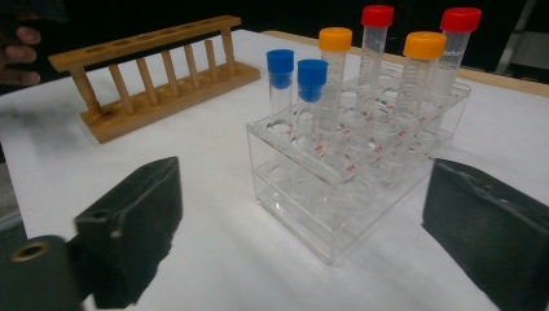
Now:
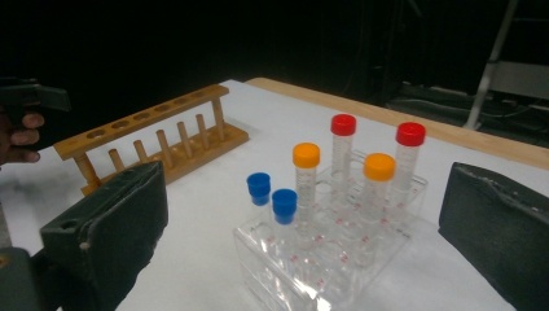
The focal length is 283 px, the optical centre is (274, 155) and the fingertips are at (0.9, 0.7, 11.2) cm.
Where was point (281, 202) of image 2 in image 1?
[309, 66]
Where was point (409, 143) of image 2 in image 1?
[460, 27]
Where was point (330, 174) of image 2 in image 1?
[357, 84]
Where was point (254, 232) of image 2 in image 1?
[271, 128]
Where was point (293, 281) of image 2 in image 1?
[319, 164]
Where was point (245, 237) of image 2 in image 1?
[261, 130]
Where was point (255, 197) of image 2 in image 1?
[276, 75]
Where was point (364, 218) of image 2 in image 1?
[399, 116]
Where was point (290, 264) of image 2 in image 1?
[314, 153]
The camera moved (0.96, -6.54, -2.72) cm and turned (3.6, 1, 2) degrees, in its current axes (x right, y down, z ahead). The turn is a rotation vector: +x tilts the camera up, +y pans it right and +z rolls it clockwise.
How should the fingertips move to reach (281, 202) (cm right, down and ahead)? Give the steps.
In image 1: (309, 66)
Lens distortion: small
With the camera's turn undone = (309, 66) rotated by (-3.6, -1, -2) degrees = (301, 84)
Parallax in y = 84 − 202 = -118 px
Pixels from centre = 84 − 155 = -71 px
Depth = (focal length × move down − pixels from centre × move ahead) ÷ parallax = (283 × (-6.54) − (-71) × (-2.72)) ÷ (-118) = (-1850.82 − 193.12) ÷ (-118) = -2043.94 ÷ (-118) = 17.3 cm
Right of the camera = (x − centre x) × depth ÷ focal length = (281 − 274) × 17.3 ÷ 283 = 0.4 cm
Down from the camera = (y − centre y) × depth ÷ focal length = (202 − 155) × 17.3 ÷ 283 = 2.9 cm
Offset = (right, down, depth) − fingertips = (0.4, 2.9, 17.3) − (0.9, 0.7, 11.2) = (-0.5, 2.2, 6.1) cm
Between the fingers? no
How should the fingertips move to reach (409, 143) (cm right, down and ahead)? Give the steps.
In image 1: (460, 27)
Lens distortion: small
With the camera's turn undone = (460, 27) rotated by (-3.6, -1, -2) degrees = (444, 43)
Parallax in y = 43 − 143 = -100 px
Pixels from centre = 43 − 155 = -112 px
Depth = (focal length × move down − pixels from centre × move ahead) ÷ parallax = (283 × (-6.54) − (-112) × (-2.72)) ÷ (-100) = (-1850.82 − 304.64) ÷ (-100) = -2155.46 ÷ (-100) = 21.6 cm
Right of the camera = (x − centre x) × depth ÷ focal length = (409 − 274) × 21.6 ÷ 283 = 10.3 cm
Down from the camera = (y − centre y) × depth ÷ focal length = (143 − 155) × 21.6 ÷ 283 = -0.9 cm
Offset = (right, down, depth) − fingertips = (10.3, -0.9, 21.6) − (0.9, 0.7, 11.2) = (9.4, -1.6, 10.4) cm
Between the fingers? no
